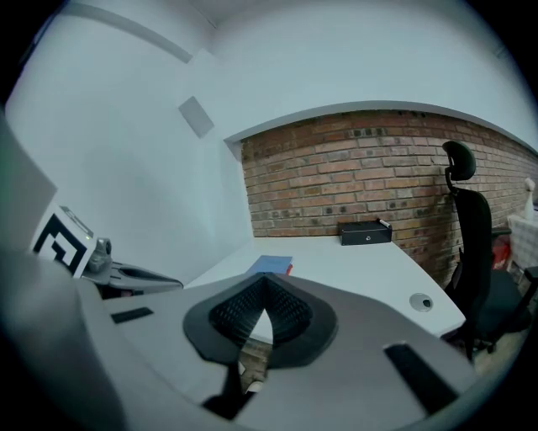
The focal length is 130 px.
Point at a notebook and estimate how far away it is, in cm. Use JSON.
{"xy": [270, 266], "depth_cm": 46.6}
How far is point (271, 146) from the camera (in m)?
0.744
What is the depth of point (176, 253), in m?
0.540
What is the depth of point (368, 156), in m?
0.548
